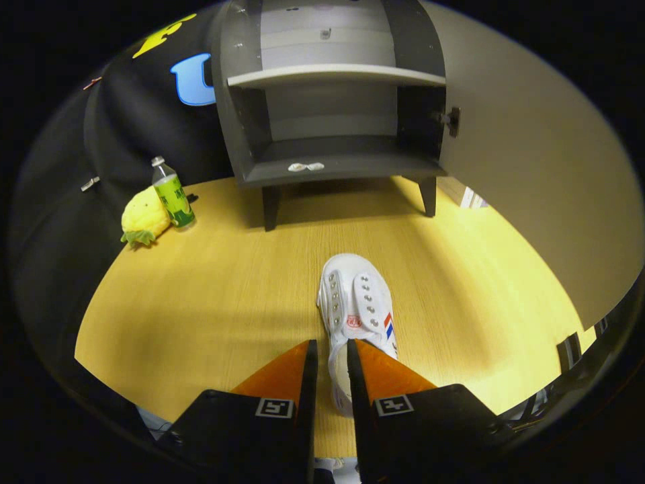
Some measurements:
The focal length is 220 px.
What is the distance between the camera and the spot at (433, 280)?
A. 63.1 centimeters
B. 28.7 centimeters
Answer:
B.
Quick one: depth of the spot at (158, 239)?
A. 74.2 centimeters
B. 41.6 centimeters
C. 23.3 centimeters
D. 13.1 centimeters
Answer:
B.
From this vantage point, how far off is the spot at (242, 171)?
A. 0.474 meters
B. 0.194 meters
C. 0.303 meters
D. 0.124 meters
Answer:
C.
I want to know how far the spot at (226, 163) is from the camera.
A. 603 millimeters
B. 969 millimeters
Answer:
A.
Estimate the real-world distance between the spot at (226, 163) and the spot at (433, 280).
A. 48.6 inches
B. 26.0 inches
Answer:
B.
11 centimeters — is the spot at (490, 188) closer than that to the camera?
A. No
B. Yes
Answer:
A.
